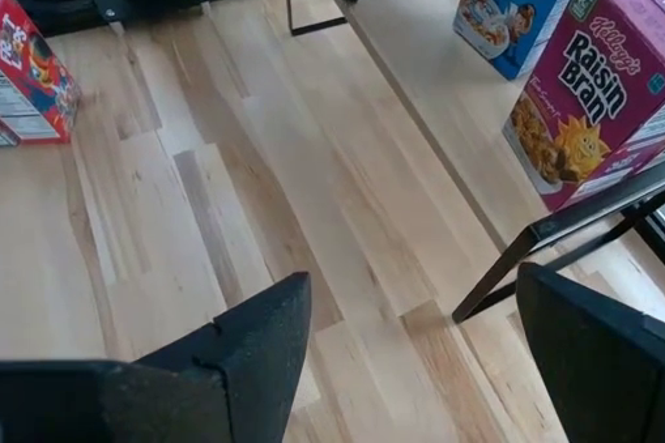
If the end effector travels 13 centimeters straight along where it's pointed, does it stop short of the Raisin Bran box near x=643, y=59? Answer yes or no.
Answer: No.
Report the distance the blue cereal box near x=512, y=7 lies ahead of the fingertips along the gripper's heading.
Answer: 22.9 centimeters.
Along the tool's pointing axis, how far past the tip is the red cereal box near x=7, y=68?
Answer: 27.3 centimeters.
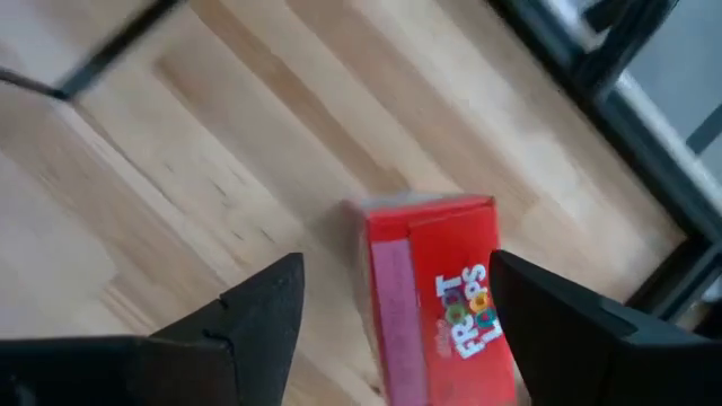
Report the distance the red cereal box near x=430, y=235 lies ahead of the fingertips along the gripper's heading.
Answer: 0.6 centimeters.
